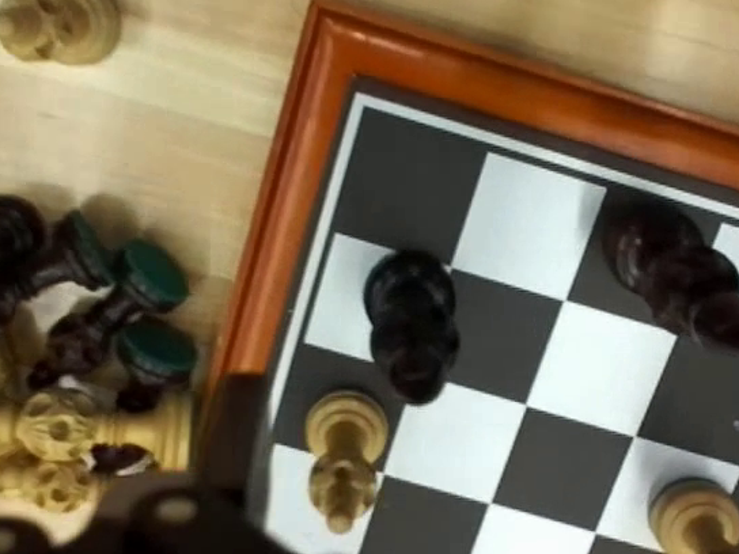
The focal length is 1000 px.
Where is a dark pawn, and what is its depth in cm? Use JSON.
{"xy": [408, 288], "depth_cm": 31.5}
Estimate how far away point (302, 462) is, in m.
0.346
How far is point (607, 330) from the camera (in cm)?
33.2
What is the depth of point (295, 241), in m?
0.325
